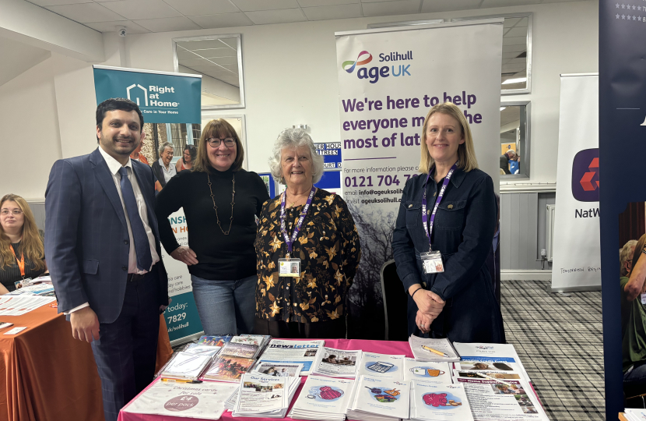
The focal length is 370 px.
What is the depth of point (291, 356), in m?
1.39
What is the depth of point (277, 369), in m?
1.26
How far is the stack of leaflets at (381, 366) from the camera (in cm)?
128.2
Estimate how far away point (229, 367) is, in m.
1.29
